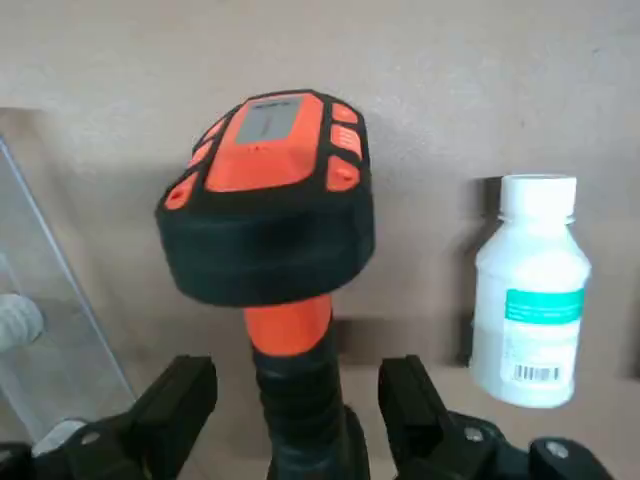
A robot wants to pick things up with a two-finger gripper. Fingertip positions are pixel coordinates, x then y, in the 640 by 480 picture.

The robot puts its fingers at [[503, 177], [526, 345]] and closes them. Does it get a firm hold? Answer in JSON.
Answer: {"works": false, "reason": "finger_hits_object"}

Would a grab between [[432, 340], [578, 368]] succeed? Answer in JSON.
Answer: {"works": true}

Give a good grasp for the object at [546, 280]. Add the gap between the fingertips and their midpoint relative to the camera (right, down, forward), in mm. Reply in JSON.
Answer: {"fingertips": [[429, 268], [597, 292]], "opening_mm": 82, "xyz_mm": [92, 18, 185]}

